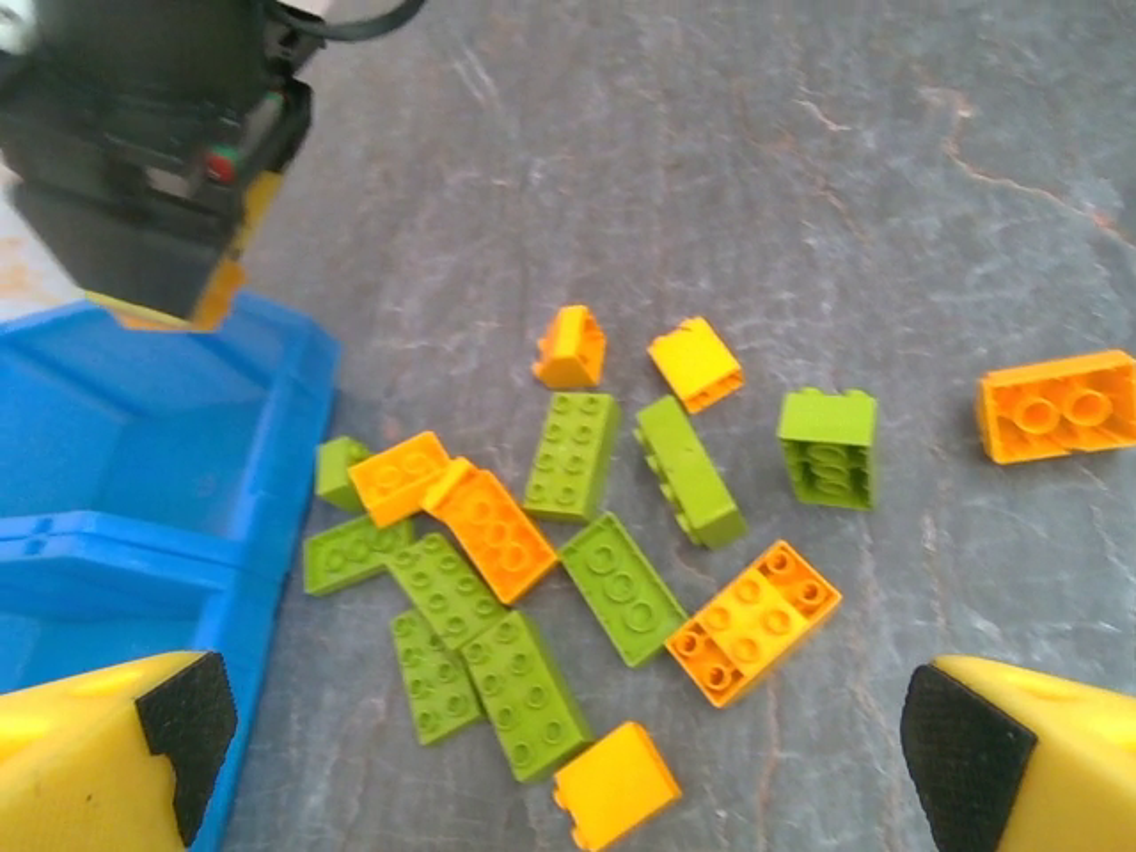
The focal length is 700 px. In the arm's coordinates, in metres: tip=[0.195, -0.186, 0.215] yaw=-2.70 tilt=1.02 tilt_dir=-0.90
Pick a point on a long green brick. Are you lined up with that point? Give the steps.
Long green brick: at (636, 611)
Spot straight below the gripper: (774, 780)
Error right in the picture ~ -0.047 m
Error up in the picture ~ 0.067 m
Picture right, in the arm's axes = (cos(yaw), sin(yaw)) = (cos(-2.70), sin(-2.70)) = (-0.904, -0.427)
Picture up, in the arm's axes = (-sin(yaw), cos(yaw)) = (0.427, -0.904)
Move = error right * picture right + error up * picture up = -0.047 * (-0.904, -0.427) + 0.067 * (0.427, -0.904) = (0.071, -0.040) m
Target = tip + move = (0.195, -0.186) + (0.071, -0.040) = (0.266, -0.226) m
Distance to move = sqrt(0.071**2 + (-0.040)**2) = 0.081 m
Lined up (within 0.02 m)? 0.081 >= 0.02, so no
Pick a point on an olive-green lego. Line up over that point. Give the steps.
Olive-green lego: at (542, 728)
Spot straight below the gripper: (774, 780)
Error right in the picture ~ -0.086 m
Error up in the picture ~ 0.020 m
Picture right, in the arm's axes = (cos(yaw), sin(yaw)) = (cos(-2.70), sin(-2.70)) = (-0.904, -0.427)
Picture up, in the arm's axes = (-sin(yaw), cos(yaw)) = (0.427, -0.904)
Move = error right * picture right + error up * picture up = -0.086 * (-0.904, -0.427) + 0.020 * (0.427, -0.904) = (0.086, 0.019) m
Target = tip + move = (0.195, -0.186) + (0.086, 0.019) = (0.281, -0.167) m
Distance to move = sqrt(0.086**2 + 0.019**2) = 0.088 m
Lined up to begin with (within 0.02 m)? 0.088 >= 0.02, so no
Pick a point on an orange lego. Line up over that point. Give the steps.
Orange lego: at (1048, 409)
Spot straight below the gripper: (774, 780)
Error right in the picture ~ 0.121 m
Error up in the picture ~ 0.119 m
Picture right, in the arm's axes = (cos(yaw), sin(yaw)) = (cos(-2.70), sin(-2.70)) = (-0.904, -0.427)
Picture up, in the arm's axes = (-sin(yaw), cos(yaw)) = (0.427, -0.904)
Move = error right * picture right + error up * picture up = 0.121 * (-0.904, -0.427) + 0.119 * (0.427, -0.904) = (-0.059, -0.159) m
Target = tip + move = (0.195, -0.186) + (-0.059, -0.159) = (0.136, -0.345) m
Distance to move = sqrt((-0.059)**2 + (-0.159)**2) = 0.170 m
Lined up to begin with (within 0.02 m)? 0.170 >= 0.02, so no
